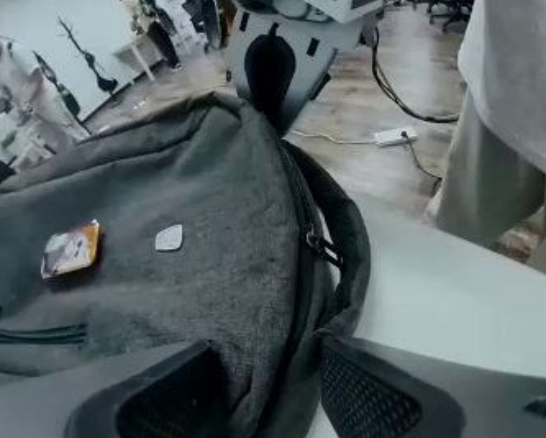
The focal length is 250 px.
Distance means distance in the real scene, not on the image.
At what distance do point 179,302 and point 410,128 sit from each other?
155.3 cm

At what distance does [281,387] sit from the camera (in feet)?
0.300

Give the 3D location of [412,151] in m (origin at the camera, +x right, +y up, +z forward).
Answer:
(0.744, 0.358, 1.203)

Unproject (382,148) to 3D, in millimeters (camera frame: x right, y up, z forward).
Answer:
(604, 388, 1274)

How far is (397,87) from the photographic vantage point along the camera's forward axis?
156.2 cm

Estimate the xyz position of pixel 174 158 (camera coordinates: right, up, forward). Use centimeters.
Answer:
(-8.0, 5.0, 19.0)

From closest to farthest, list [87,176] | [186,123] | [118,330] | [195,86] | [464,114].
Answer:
[118,330]
[87,176]
[186,123]
[464,114]
[195,86]

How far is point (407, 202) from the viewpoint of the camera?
1.048 m

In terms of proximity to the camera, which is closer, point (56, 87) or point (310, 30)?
point (310, 30)

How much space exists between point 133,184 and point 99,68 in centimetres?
464.9

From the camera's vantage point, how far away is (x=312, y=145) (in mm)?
1453

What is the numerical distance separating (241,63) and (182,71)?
4.045m

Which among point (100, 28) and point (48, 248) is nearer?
point (48, 248)

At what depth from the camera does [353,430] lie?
67 millimetres

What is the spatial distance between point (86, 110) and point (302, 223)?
185.81 inches

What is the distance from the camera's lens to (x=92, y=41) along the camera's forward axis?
113.38 inches

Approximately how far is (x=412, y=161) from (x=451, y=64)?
1.269 metres

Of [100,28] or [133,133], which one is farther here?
[100,28]

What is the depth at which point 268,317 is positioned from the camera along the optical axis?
100 mm

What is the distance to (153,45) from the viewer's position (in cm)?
355.5

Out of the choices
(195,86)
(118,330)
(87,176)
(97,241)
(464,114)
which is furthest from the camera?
(195,86)

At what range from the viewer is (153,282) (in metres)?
0.129

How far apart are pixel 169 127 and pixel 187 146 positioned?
0.182ft
